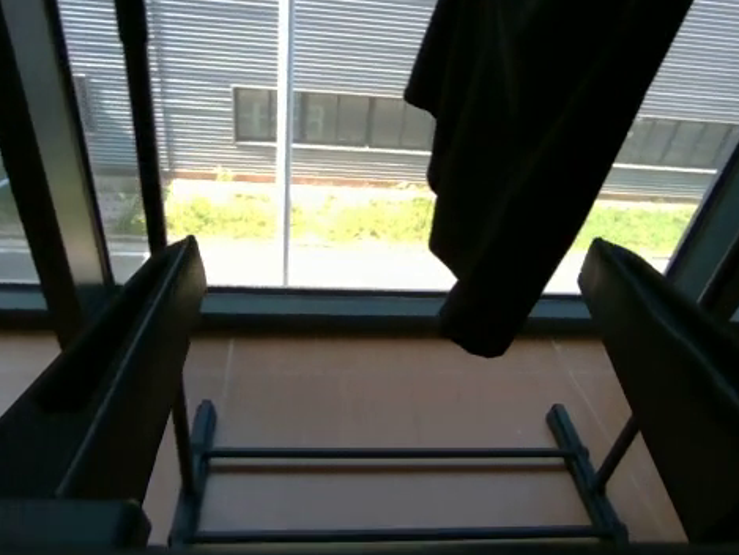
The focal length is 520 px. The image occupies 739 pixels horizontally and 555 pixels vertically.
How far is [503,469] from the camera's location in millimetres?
595

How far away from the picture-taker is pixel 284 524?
519 millimetres

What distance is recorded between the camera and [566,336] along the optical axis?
0.797 metres

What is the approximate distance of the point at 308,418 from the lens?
0.627 metres

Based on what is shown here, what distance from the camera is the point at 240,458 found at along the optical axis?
570 mm

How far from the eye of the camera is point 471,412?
662mm

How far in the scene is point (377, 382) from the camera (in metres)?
0.688

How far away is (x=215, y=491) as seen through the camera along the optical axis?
0.533 m

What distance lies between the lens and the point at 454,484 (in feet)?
1.876
